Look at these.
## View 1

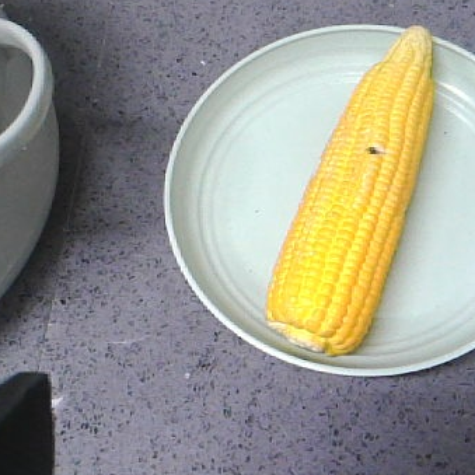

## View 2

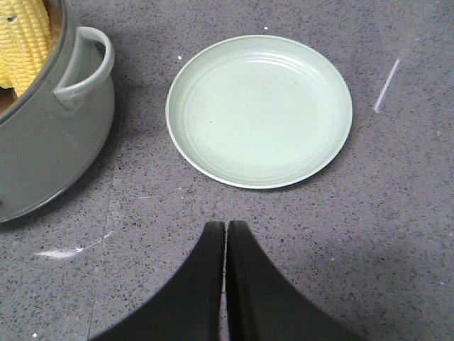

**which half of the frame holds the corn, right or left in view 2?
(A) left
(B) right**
A

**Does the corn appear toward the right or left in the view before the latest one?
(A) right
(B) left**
A

